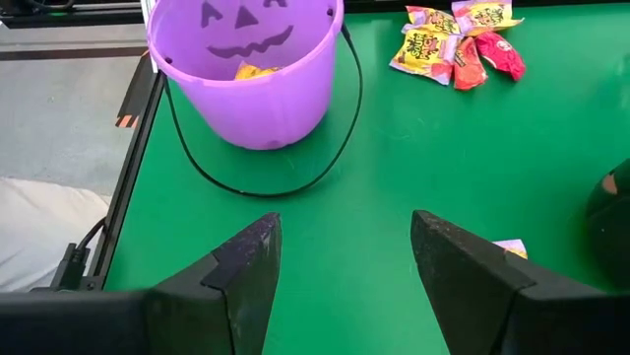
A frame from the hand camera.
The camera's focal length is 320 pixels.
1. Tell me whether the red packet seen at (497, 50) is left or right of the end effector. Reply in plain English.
In the photo, the red packet seen at (497, 50) is found to the right of the gripper.
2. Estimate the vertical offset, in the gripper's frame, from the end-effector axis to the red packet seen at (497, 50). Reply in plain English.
The up/down move of the end effector in its own frame that lines it up with the red packet seen at (497, 50) is 6.4 centimeters up.
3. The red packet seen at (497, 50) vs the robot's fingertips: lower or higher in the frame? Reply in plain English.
In the frame, the red packet seen at (497, 50) appears higher than the robot's fingertips.
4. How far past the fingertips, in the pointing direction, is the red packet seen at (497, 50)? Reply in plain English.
Measured along the approach axis, the fingertips are short of the red packet seen at (497, 50) by 33.4 centimeters.
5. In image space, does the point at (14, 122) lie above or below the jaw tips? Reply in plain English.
In the camera image, the point at (14, 122) is above the jaw tips.
